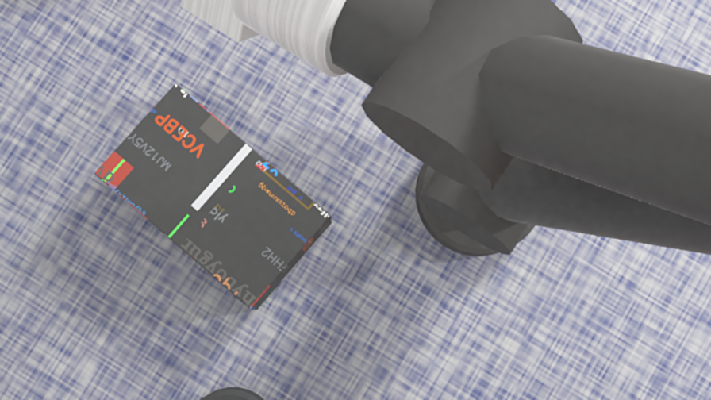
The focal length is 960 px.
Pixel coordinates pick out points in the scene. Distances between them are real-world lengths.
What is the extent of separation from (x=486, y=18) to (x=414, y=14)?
0.131 ft

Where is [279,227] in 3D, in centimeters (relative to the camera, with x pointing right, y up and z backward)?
(-5.9, -2.1, -74.8)

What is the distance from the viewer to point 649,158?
401mm

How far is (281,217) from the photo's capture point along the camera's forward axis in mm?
749

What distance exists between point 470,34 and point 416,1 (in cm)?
4.1

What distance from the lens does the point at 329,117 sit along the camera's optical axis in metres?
0.826

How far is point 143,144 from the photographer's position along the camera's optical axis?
2.476 feet

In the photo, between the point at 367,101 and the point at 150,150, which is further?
the point at 150,150

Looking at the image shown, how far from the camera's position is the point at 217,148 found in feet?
2.478

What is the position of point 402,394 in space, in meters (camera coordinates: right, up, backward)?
(0.039, -0.161, -0.798)

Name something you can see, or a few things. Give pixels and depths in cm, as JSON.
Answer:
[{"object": "box", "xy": [214, 197], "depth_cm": 75.0}]

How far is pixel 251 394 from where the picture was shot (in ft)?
2.532

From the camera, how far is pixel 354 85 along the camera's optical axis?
0.830 meters

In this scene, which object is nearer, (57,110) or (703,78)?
(703,78)

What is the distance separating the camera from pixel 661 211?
1.513 ft

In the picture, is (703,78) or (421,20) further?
(421,20)

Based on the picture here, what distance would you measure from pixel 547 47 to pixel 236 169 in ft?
1.176

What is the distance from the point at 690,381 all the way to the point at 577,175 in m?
0.434
